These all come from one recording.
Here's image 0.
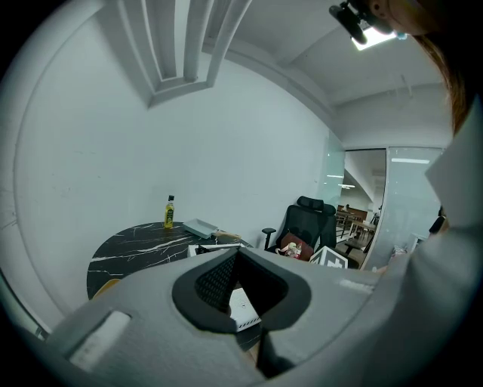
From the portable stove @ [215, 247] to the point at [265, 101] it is 159.0 centimeters.
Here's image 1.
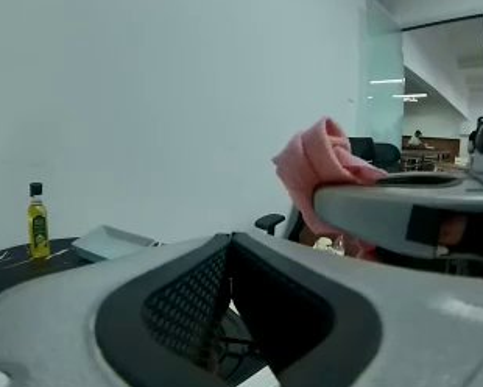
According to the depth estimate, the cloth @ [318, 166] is 14.7 centimeters from the camera.
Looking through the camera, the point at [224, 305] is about 11.7 centimeters away.
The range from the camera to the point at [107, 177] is 92.5 centimeters.
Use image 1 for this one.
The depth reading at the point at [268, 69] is 119.3 centimeters.
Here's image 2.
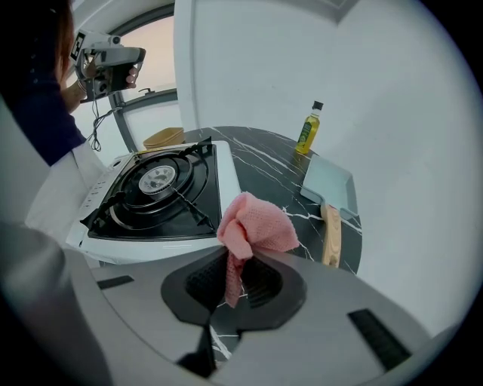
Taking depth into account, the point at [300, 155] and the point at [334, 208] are 28.5 centimeters apart.
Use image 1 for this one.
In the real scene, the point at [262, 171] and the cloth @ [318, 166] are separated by 121.6 centimeters, point to point.
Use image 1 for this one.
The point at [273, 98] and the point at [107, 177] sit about 95.4 centimeters from each other.
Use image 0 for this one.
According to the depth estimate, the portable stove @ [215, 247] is 46.2 centimeters from the camera.
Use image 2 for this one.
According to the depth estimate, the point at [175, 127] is 43.7 centimeters from the camera.
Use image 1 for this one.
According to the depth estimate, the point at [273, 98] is 126.4 centimeters from the camera.
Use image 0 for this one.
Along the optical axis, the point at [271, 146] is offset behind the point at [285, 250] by 19.5 centimeters.
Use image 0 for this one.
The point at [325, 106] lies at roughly 173.6 centimeters from the camera.
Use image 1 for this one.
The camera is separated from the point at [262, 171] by 135.6 centimeters.
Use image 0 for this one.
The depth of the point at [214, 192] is 109.4 centimeters.
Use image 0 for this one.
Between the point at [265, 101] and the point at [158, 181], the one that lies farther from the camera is the point at [265, 101].
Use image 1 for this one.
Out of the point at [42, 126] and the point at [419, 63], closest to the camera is the point at [42, 126].
